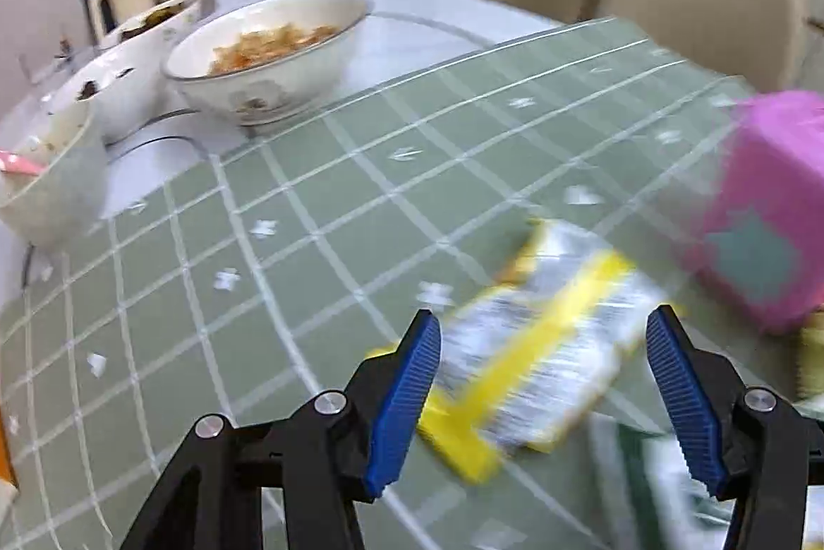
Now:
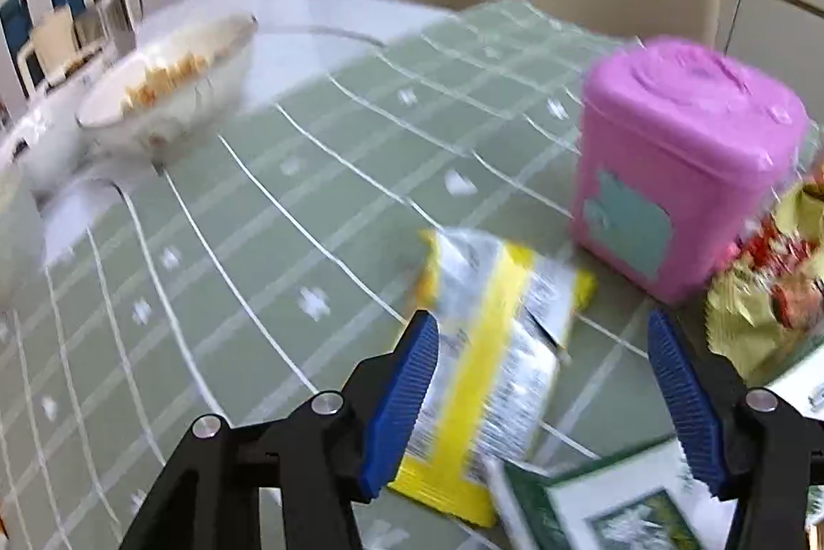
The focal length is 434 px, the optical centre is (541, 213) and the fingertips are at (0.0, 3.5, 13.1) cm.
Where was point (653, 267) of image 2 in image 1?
[767, 299]
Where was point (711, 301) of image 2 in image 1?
[812, 333]
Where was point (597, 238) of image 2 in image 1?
[716, 267]
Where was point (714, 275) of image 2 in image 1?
[816, 310]
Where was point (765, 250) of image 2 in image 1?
out of view
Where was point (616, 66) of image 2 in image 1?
[765, 111]
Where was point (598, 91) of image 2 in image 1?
[750, 133]
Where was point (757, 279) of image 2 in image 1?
out of view
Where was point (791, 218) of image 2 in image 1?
out of view
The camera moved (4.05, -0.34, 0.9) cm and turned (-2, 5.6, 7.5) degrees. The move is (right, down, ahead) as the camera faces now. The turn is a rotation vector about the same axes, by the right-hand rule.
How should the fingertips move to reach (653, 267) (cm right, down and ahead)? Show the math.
Match in image 1: (767, 299)
Lens distortion: too large to triangulate
Depth by eye ≈ 17.8 cm
Right of the camera = (x - centre x) · depth / focal length = (653 - 541) · 17.8 / 434 = 4.6 cm
Down from the camera = (y - centre y) · depth / focal length = (267 - 213) · 17.8 / 434 = 2.2 cm
From the fingertips = (right, down, depth) - fingertips = (4.6, 2.2, 17.8) - (0.0, 3.5, 13.1) = (4.6, -1.3, 4.7) cm
Would the fingertips close on that exact spot? no
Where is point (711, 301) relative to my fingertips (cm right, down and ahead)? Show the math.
Match in image 1: (812, 333)
Lens distortion: too large to triangulate
Depth by eye ≈ 16.3 cm
Right of the camera ≈ 6.8 cm
Down from the camera ≈ 3.6 cm
From the fingertips = (right, down, depth) - fingertips = (6.8, 3.6, 16.3) - (0.0, 3.5, 13.1) = (6.8, 0.1, 3.2) cm
Would the fingertips close on that exact spot? no
